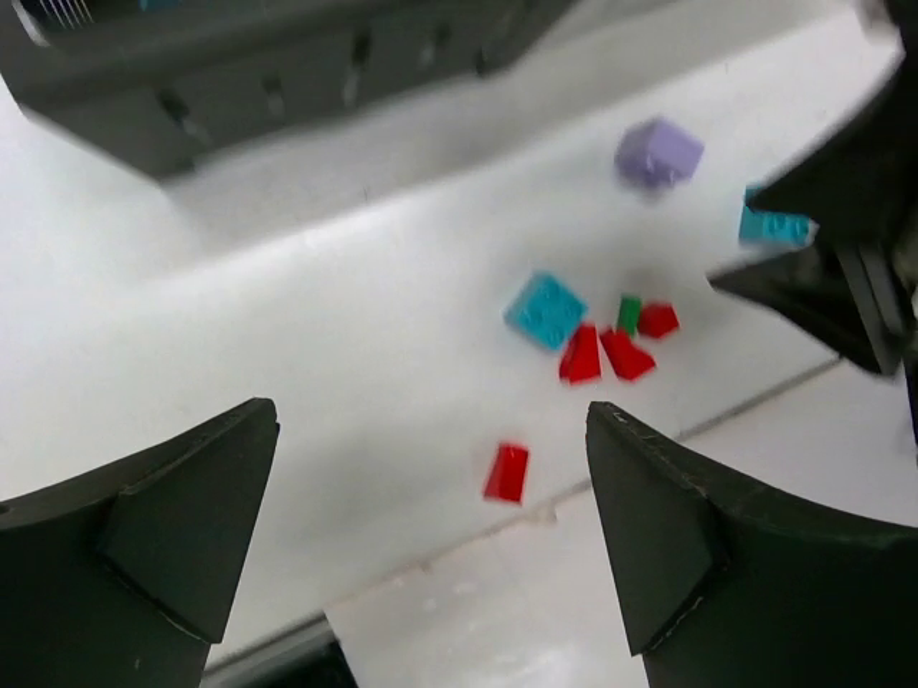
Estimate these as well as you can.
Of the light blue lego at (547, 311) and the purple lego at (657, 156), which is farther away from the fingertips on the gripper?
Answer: The purple lego
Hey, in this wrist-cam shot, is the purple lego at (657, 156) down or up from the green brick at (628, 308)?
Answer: Up
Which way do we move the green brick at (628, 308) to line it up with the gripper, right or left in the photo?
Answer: Left
